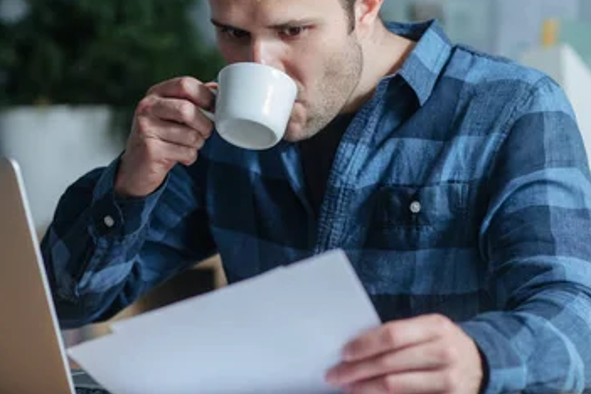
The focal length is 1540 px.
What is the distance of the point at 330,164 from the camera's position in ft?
5.37

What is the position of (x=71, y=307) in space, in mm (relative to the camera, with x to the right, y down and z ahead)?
(-243, 120, 1675)

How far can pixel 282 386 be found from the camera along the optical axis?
1.11 m

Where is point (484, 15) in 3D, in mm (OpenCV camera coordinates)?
(374, -359, 3056)

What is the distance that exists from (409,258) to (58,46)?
5.89ft

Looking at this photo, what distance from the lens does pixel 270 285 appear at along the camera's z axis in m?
1.01

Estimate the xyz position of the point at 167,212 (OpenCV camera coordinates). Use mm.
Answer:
(-143, 18, 1722)

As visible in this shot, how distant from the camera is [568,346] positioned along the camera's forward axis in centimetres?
122

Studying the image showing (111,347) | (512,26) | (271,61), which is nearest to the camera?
(111,347)

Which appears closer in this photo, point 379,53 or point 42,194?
point 379,53

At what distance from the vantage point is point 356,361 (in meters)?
1.07

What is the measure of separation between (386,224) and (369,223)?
22mm

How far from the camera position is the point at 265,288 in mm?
1019

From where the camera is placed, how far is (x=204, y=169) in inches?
67.4

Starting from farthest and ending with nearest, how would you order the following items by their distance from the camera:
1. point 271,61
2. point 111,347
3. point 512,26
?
point 512,26 → point 271,61 → point 111,347

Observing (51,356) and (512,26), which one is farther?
(512,26)

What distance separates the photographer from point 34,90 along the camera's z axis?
317 centimetres

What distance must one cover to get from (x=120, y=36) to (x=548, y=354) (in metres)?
2.04

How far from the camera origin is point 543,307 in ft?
4.17

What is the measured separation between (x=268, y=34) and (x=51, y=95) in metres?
1.75

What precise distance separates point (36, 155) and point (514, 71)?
1718mm

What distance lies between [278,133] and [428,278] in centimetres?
23

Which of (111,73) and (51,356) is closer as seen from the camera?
(51,356)
